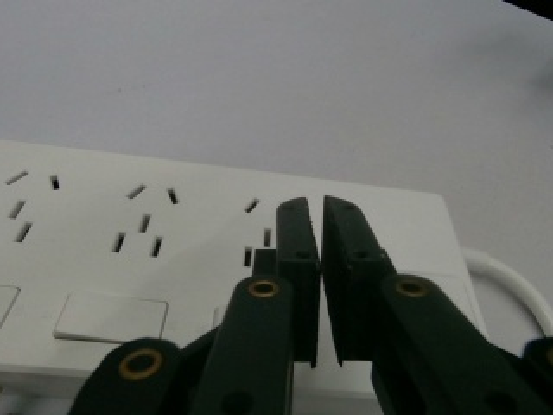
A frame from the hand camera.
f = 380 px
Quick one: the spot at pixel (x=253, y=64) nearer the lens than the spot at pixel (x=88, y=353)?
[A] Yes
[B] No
B

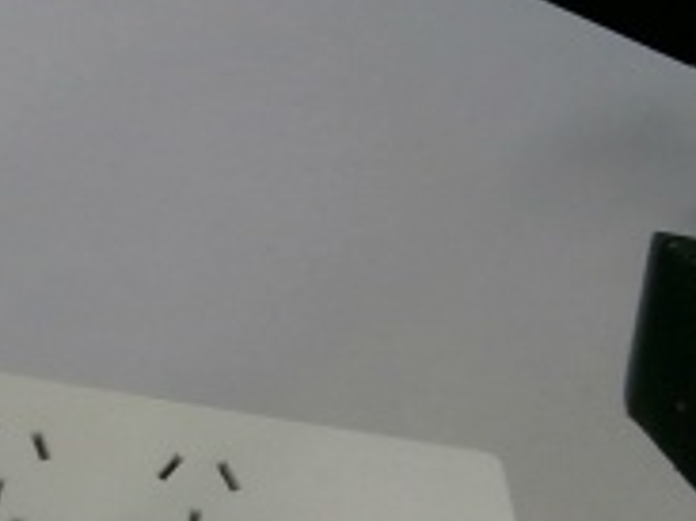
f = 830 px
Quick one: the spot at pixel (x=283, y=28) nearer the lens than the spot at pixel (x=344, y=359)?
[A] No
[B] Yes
A

